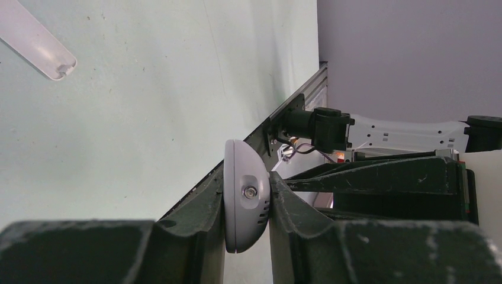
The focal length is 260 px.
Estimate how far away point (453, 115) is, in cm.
68.1
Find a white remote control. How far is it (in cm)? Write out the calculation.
Pixel: (245, 204)
Edge pixels: (244, 141), (249, 247)
Apparent size = sqrt((249 - 244)^2 + (247 - 141)^2) = 106 px
Physical size: about 4.3 cm
Depth = focal length * physical size / apparent size = 260 * 4.3 / 106 = 10.5 cm
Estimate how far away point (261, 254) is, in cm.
61.0
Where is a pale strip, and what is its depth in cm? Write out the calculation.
Pixel: (36, 41)
Edge pixels: (18, 54), (44, 27)
Apparent size = sqrt((44 - 18)^2 + (54 - 27)^2) = 37 px
Physical size: about 2.9 cm
Depth = focal length * physical size / apparent size = 260 * 2.9 / 37 = 20.4 cm
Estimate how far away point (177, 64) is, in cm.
31.5
